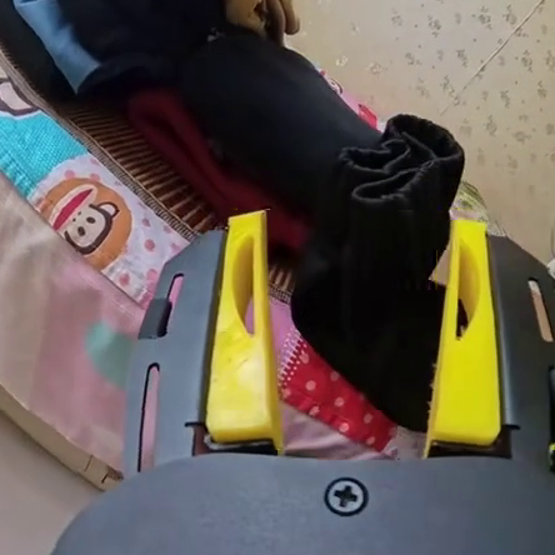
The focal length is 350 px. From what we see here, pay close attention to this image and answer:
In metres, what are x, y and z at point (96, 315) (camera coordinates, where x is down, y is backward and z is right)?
(0.040, -0.323, -0.173)

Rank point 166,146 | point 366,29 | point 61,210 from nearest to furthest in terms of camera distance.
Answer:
1. point 61,210
2. point 166,146
3. point 366,29

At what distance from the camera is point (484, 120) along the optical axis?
178.8 centimetres

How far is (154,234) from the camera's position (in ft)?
1.10

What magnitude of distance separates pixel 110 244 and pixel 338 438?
0.947 ft

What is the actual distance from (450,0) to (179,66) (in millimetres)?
2110

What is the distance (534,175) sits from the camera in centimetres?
185.0

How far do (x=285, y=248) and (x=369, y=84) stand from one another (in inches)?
76.82

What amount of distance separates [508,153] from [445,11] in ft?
3.31

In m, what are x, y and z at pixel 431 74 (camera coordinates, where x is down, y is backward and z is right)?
(-1.232, -1.754, 0.899)

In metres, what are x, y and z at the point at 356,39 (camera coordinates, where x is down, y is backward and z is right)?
(-1.442, -1.787, 0.424)

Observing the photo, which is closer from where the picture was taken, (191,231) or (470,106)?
(191,231)

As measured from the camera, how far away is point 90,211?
31.0cm

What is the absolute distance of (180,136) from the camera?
40.9 centimetres

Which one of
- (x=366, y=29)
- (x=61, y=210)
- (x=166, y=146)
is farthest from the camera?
(x=366, y=29)

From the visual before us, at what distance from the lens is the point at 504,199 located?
2.00 meters

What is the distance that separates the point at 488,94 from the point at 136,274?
226.2 centimetres

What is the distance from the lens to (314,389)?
13.57 inches

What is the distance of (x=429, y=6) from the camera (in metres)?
1.54

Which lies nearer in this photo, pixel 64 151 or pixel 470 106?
pixel 64 151

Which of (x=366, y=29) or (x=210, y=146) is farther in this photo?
(x=366, y=29)

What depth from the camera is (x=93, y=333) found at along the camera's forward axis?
13.16 inches

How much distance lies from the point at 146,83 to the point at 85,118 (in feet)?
0.28
